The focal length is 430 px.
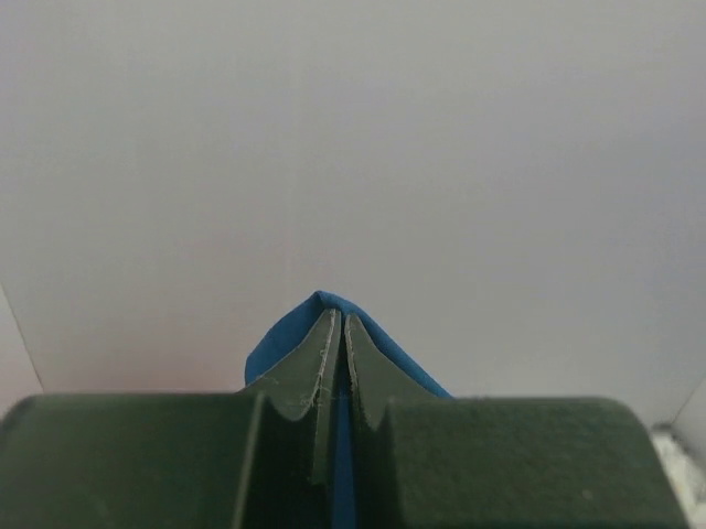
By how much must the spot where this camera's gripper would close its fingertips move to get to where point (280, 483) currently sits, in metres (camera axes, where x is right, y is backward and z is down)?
(-0.005, 0.106, 0.004)

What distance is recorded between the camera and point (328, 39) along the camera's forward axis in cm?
47.4

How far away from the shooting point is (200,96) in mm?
492

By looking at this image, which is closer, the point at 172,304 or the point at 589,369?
the point at 172,304

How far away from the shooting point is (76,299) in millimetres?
612

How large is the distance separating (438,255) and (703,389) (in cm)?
66.6

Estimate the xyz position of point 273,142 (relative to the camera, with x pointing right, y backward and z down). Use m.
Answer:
(-0.087, -0.530, -0.154)

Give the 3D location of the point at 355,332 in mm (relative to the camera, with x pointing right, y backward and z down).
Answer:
(3, -119, 17)

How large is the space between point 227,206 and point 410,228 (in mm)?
252

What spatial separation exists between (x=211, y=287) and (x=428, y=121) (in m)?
0.38

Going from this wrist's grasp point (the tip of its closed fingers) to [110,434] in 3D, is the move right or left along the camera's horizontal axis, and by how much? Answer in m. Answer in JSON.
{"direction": "left", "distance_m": 0.016}

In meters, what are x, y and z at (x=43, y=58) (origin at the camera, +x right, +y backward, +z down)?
(-0.319, -0.453, -0.222)

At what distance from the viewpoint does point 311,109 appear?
1.685ft

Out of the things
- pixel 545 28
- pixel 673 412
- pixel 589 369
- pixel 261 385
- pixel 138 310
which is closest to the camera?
pixel 261 385

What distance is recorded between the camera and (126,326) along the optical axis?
0.65 metres

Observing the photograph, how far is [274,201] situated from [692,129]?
56.3cm

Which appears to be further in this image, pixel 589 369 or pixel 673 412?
pixel 673 412

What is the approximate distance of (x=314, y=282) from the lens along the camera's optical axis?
64.5cm

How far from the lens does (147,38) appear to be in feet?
1.49

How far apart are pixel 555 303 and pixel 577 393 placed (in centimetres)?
24.4

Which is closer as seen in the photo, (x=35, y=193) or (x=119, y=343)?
(x=35, y=193)

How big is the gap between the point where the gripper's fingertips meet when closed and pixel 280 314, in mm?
533

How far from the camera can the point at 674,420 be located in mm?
909

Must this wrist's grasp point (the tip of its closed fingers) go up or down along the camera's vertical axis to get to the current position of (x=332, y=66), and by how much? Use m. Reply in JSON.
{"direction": "up", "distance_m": 0.248}

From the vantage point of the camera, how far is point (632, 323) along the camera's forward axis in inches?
29.52

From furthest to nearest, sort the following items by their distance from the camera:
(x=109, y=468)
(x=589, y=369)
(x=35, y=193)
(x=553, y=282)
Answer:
(x=589, y=369)
(x=553, y=282)
(x=35, y=193)
(x=109, y=468)

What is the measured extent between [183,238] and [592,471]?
0.60m
